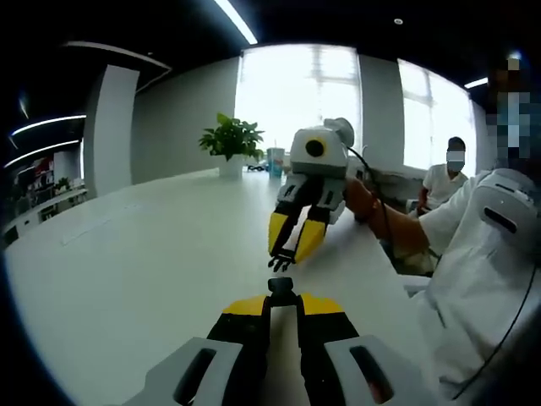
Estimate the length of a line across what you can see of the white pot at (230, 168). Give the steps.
True span ≈ 13.2 cm
Edges: (219, 168), (243, 166)
Span in the image = sqrt((243 - 219)^2 + (168 - 166)^2) = 24 px
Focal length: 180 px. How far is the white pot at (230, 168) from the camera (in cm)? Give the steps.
Distance from the camera = focal length * true span / span in the image = 180 * 13.2 / 24 = 99.0 cm
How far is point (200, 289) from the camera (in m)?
0.148
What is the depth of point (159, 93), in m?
2.077
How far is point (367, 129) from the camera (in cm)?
192.1
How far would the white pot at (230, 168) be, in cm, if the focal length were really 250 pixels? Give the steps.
Distance from the camera = focal length * true span / span in the image = 250 * 13.2 / 24 = 137.5 cm
